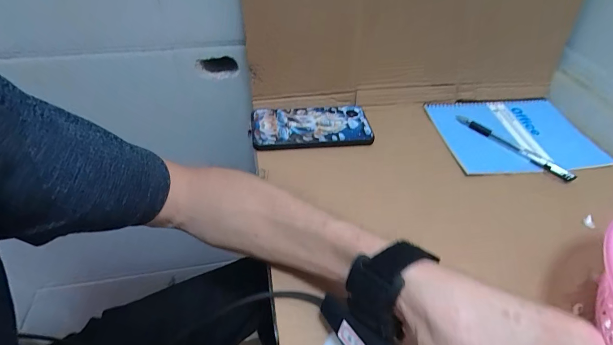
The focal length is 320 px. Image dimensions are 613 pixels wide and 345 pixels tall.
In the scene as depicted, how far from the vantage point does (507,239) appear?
0.442m

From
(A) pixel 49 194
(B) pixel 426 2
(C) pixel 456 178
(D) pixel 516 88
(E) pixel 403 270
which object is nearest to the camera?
(E) pixel 403 270

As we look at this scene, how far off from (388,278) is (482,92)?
439 mm

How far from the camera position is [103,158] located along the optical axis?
270mm

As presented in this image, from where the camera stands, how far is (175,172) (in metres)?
0.349

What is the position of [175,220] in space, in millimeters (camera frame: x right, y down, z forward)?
(-136, 50, 336)

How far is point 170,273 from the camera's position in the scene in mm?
829

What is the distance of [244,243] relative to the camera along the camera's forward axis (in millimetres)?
301

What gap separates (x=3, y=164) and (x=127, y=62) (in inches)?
11.92

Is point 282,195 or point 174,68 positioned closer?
point 282,195

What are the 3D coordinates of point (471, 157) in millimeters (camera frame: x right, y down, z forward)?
(231, -21, 452)

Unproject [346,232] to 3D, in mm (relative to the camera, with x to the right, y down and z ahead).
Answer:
(30, 46, 249)

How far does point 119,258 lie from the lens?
32.36 inches

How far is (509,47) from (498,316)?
1.465ft

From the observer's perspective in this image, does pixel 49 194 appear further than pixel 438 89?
No

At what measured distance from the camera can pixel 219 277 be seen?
538 millimetres

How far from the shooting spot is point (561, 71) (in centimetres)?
48.1

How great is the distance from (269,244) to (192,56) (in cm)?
32.3

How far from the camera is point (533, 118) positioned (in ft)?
1.586

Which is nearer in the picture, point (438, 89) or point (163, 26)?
point (163, 26)

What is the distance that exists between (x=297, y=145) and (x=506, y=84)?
0.374 m

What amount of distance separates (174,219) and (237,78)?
0.822 feet

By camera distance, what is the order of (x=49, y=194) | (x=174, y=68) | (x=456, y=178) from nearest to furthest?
(x=49, y=194) < (x=456, y=178) < (x=174, y=68)
